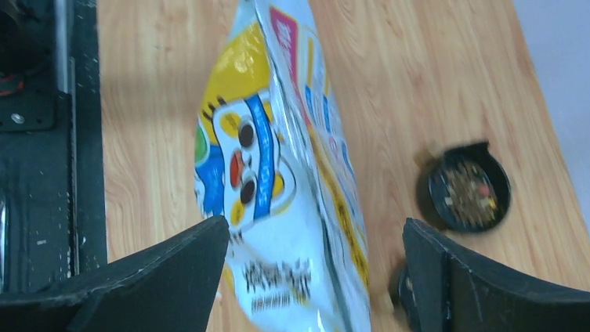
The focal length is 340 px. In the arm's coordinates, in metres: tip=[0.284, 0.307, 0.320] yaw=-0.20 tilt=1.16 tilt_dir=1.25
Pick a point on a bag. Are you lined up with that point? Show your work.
Bag: pixel (275, 175)
Spot straight below the gripper: (290, 244)
Gap right in the image ≈ -0.011 m
Gap up in the image ≈ 0.050 m
Image right, in the arm's axes = (cos(yaw), sin(yaw)) = (cos(-0.20), sin(-0.20)) = (0.980, -0.199)
Image up, in the arm's axes = (-sin(yaw), cos(yaw)) = (0.199, 0.980)
Move = gap right × image right + gap up × image up = -0.011 × (0.980, -0.199) + 0.050 × (0.199, 0.980) = (-0.001, 0.051) m
Goal = tip + move = (0.284, 0.307) + (-0.001, 0.051) = (0.283, 0.358) m
Distance to move = √((-0.001)² + 0.051²) = 0.051 m
Lined up (within 0.02 m)? 0.051 ≥ 0.02, so no
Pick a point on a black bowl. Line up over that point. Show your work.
Black bowl: pixel (472, 153)
Spot straight below the gripper: (290, 244)
Gap right in the image ≈ 0.281 m
Gap up in the image ≈ 0.152 m
Image right, in the arm's axes = (cos(yaw), sin(yaw)) = (cos(-0.20), sin(-0.20)) = (0.980, -0.199)
Image up, in the arm's axes = (-sin(yaw), cos(yaw)) = (0.199, 0.980)
Move = gap right × image right + gap up × image up = 0.281 × (0.980, -0.199) + 0.152 × (0.199, 0.980) = (0.306, 0.093) m
Goal = tip + move = (0.284, 0.307) + (0.306, 0.093) = (0.590, 0.400) m
Distance to move = √(0.306² + 0.093²) = 0.320 m
Lined up already (within 0.02 m)? 0.320 ≥ 0.02, so no
